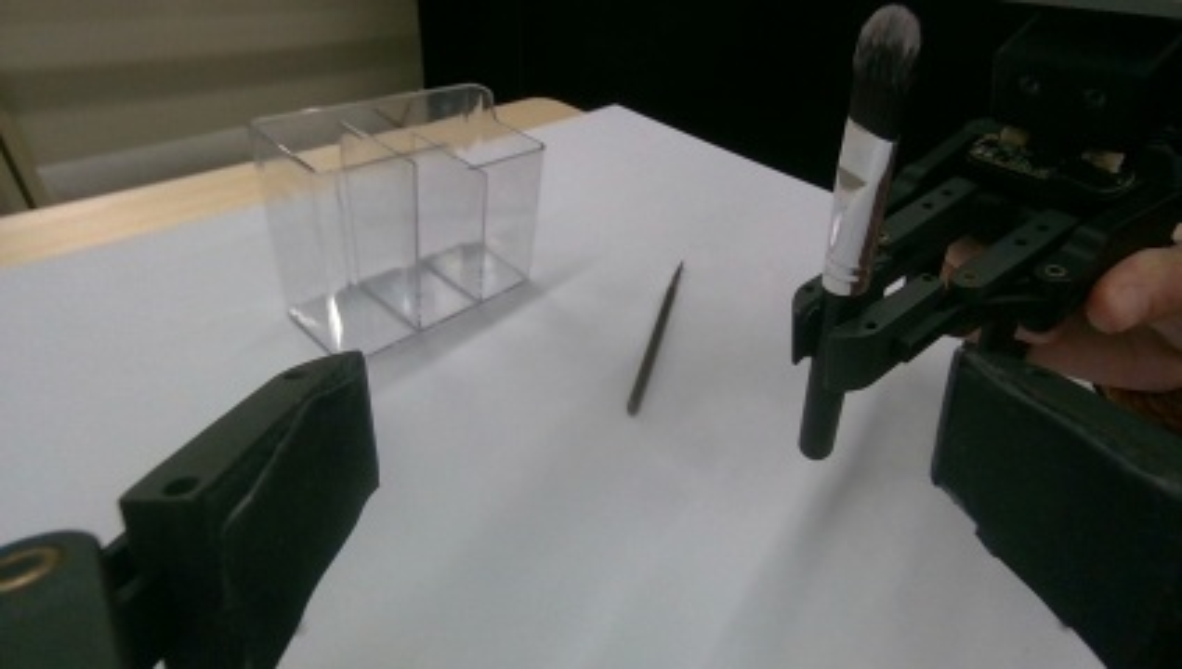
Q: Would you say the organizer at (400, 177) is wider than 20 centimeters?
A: no
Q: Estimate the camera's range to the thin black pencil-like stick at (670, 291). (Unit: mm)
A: 378 millimeters
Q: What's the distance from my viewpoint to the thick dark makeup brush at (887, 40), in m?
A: 0.126 meters
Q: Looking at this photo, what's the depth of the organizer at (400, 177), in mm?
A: 255 millimeters
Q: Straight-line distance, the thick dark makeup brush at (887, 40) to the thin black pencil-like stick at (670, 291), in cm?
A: 25.5 centimeters
